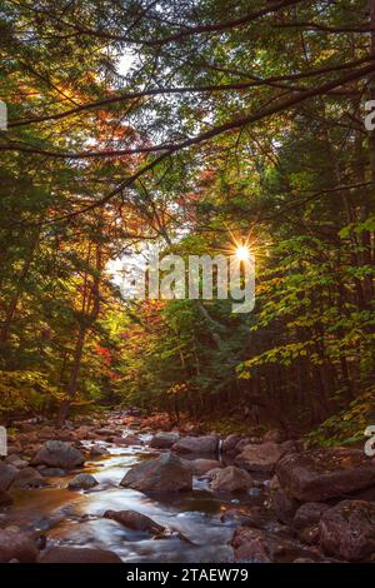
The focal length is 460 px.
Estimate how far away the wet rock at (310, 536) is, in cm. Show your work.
Endpoints: (298, 534), (319, 534)
Physical span ≈ 25.9 cm
Span in pixels = 319 - 298 = 21 px
Depth = focal length · physical span / span in pixels = 460 · 25.9 / 21 = 567.3 cm
